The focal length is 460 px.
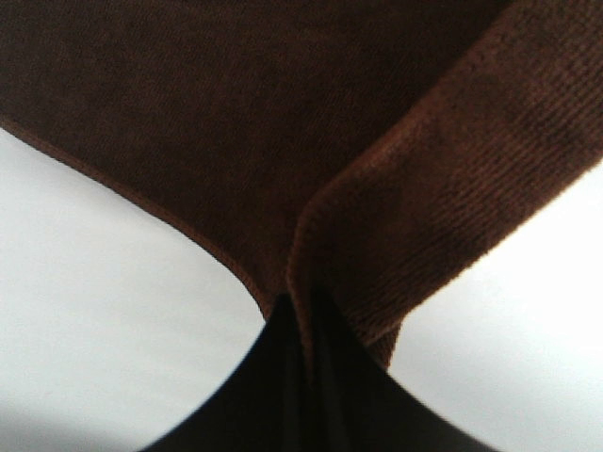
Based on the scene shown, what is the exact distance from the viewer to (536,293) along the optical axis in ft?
0.66

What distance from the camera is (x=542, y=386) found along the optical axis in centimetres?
21.0

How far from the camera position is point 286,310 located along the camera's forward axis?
0.346 feet

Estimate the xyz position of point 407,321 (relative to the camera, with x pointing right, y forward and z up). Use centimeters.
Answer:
(4.7, 20.5, -5.1)

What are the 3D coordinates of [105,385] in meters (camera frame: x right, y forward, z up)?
(-0.090, 0.217, -0.083)

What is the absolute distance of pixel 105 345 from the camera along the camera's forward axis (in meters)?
0.21

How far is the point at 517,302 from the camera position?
0.659 feet

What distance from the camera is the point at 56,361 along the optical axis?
0.707 ft

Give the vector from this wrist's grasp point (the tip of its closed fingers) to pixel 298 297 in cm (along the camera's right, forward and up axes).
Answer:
(0.0, -0.9, 1.0)

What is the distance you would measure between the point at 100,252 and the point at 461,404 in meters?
0.17

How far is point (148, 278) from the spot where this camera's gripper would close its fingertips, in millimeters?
107

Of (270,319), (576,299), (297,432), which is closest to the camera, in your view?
(297,432)

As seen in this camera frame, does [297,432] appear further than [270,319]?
No

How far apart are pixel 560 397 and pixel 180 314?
174mm

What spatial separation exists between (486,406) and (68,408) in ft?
0.64

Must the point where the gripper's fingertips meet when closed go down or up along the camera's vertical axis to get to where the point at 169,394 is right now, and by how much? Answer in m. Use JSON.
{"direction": "down", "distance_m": 0.056}

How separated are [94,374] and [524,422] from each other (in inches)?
7.80

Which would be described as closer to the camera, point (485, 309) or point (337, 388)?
point (337, 388)

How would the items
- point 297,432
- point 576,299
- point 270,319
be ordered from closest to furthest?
point 297,432 < point 270,319 < point 576,299

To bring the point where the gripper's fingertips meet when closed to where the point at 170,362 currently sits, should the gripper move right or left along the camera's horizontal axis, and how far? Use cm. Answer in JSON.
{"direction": "left", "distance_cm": 5.9}

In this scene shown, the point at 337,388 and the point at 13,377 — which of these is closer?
the point at 337,388

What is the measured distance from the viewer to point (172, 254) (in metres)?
0.20

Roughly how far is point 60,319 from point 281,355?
0.16 m

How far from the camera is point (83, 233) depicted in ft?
0.66

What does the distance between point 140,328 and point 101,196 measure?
62 mm

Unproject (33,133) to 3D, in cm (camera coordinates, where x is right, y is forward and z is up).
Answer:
(-10.0, 17.6, 2.7)

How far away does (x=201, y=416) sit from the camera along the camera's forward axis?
6.8 centimetres
